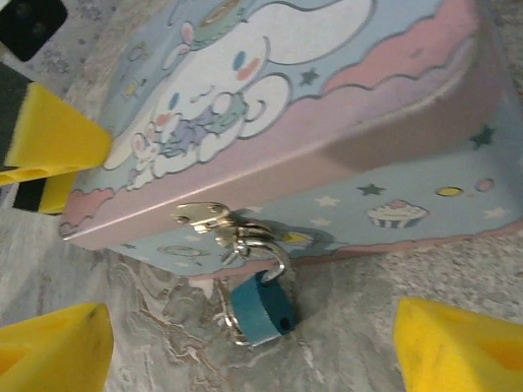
<question>Is the pale blue cartoon tin box at (x=348, y=58) on the left or right of the gripper as seen in the photo? Answer in a sentence.</question>
<answer>It's right for the pale blue cartoon tin box at (x=348, y=58).</answer>
<question>How far am I from the tiny teal-blue metal padlock at (x=263, y=306), measured at the fingertips? Answer in a sentence.</question>
<answer>Distance is 58 millimetres.</answer>
<question>Where does the pale blue cartoon tin box at (x=348, y=58) lie vertically with respect to the gripper's line of approach, according to the wrist camera? Tell me briefly.</question>
<answer>56 millimetres up in the wrist view.</answer>
<question>From the fingertips, how far forward (along the gripper axis) is the pale blue cartoon tin box at (x=348, y=58)? Answer in a sentence.</question>
<answer>The pale blue cartoon tin box at (x=348, y=58) is 26 millimetres ahead.</answer>
